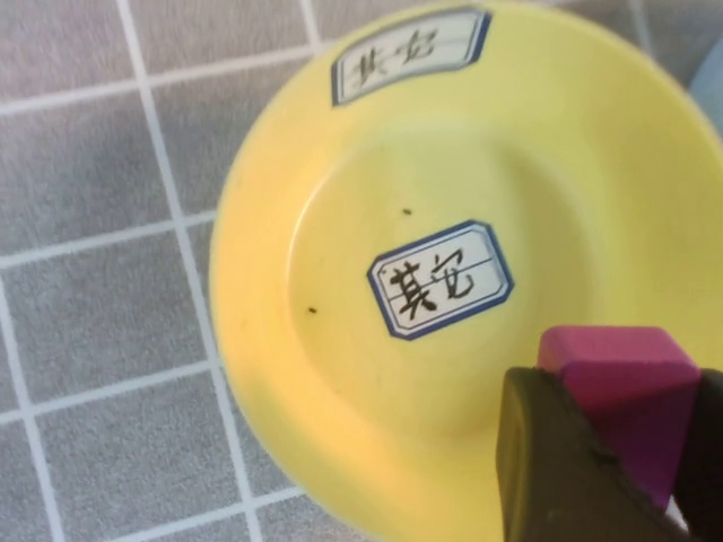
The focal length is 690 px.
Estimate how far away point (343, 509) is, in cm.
13.5
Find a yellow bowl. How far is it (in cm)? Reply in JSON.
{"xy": [339, 373], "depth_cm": 18.1}
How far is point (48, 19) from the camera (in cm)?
18.0
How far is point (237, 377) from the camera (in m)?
0.135
